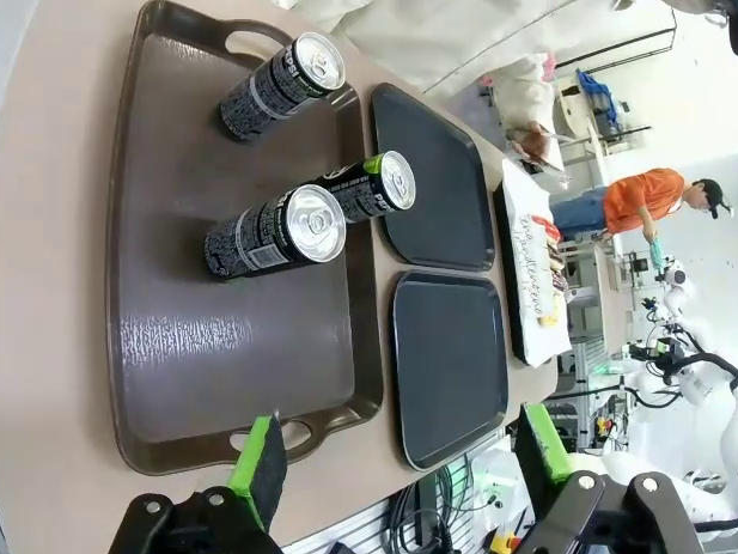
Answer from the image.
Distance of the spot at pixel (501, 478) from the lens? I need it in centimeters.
97.1 centimeters
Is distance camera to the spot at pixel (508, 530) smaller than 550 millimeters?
no
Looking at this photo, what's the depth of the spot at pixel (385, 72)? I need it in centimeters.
60.4 centimeters
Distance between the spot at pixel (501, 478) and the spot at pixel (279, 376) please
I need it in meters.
0.832 meters
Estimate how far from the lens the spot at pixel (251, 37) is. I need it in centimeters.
40.1 centimeters
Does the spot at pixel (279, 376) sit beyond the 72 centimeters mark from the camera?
no
